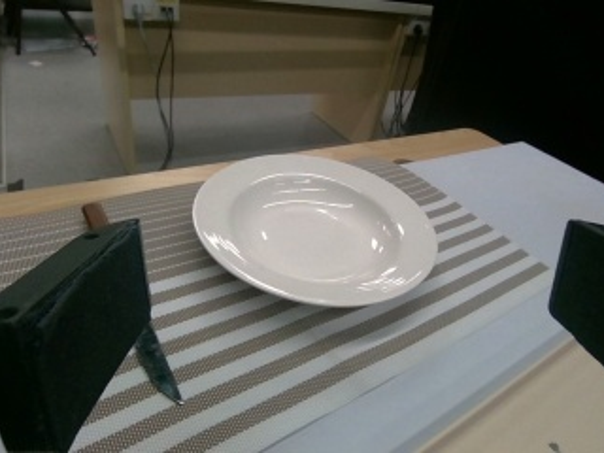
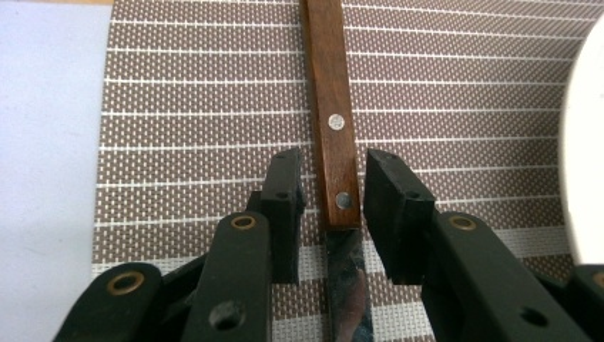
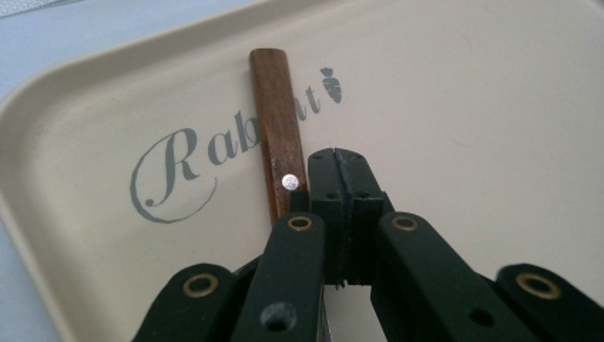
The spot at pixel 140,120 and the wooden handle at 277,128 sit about 0.05 metres from each other.
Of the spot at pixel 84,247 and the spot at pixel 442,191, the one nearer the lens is the spot at pixel 84,247.
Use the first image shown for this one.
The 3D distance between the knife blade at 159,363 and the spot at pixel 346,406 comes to 0.12 metres.
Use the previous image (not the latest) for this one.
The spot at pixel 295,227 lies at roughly 0.08 metres from the camera.
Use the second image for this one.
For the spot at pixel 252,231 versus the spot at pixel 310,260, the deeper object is the spot at pixel 310,260.
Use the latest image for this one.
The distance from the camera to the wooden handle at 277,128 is 0.11 metres.
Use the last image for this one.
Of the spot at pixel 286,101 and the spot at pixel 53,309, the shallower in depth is the spot at pixel 53,309.
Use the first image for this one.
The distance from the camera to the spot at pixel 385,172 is 0.52 metres.
